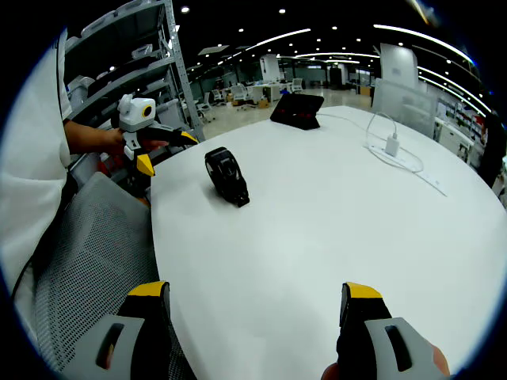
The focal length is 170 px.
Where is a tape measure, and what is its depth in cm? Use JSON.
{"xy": [226, 176], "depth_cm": 27.4}
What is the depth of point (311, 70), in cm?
433.9
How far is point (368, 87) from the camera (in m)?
3.330
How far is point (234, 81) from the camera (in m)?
5.058
